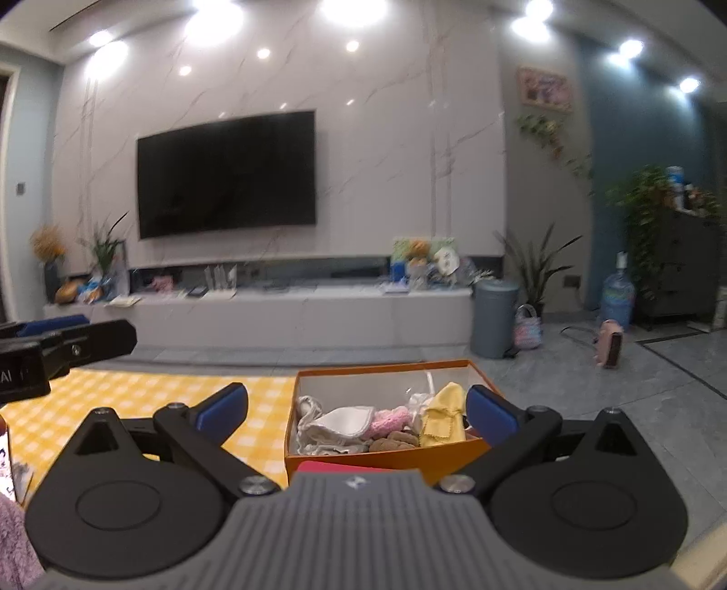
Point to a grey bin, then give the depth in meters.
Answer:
(493, 317), 1.698 meters

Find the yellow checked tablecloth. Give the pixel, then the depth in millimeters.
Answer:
(149, 399), 632 millimeters

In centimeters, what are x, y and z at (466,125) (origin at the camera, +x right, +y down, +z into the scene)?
(67.8, -114.4, 185.9)

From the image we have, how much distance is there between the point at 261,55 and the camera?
66.82 inches

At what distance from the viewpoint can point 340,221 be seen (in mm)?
2015

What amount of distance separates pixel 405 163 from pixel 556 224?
1.124 metres

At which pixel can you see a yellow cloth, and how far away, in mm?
[443,419], 452 mm

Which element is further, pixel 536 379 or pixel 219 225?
pixel 219 225

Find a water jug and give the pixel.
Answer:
(617, 299)

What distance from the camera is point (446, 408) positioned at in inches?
17.85

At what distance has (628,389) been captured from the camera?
1.258 m

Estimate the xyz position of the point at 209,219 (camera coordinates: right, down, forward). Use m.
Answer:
(-0.908, -0.529, 1.891)

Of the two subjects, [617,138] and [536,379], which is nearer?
[536,379]

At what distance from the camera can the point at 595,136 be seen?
6.010ft

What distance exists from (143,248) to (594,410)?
2791mm

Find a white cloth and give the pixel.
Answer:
(342, 419)

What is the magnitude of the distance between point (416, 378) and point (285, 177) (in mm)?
1629

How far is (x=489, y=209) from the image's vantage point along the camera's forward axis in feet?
6.577

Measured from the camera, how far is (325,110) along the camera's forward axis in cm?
182.1

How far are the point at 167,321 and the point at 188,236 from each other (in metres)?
0.568

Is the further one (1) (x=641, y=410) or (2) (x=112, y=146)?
(2) (x=112, y=146)

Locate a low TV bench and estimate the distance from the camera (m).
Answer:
(272,317), 1.896 m

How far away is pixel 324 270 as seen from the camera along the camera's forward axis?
2.105 meters
